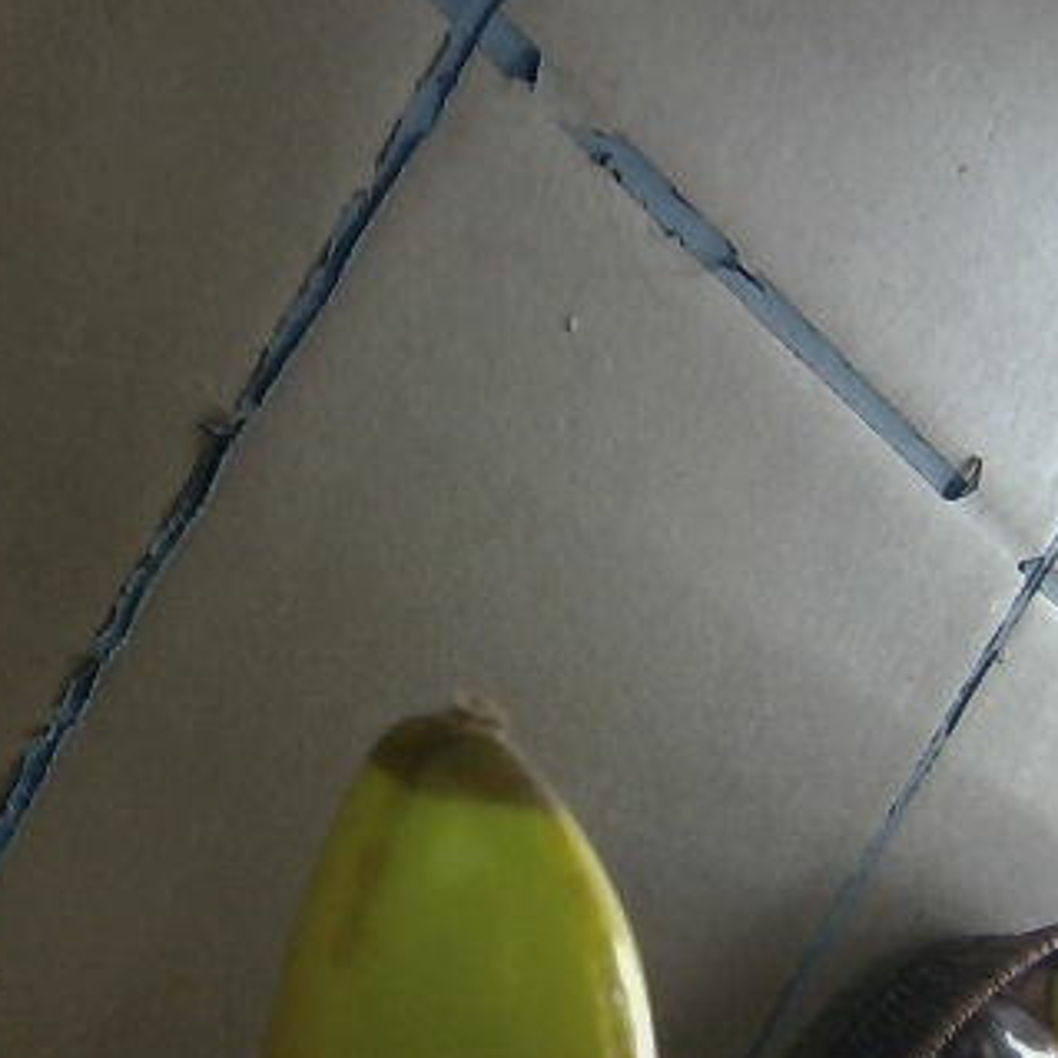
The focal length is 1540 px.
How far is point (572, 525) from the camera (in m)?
0.438
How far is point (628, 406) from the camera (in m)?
0.434
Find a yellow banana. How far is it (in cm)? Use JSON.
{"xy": [462, 1049], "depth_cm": 17.4}
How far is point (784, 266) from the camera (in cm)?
45.3
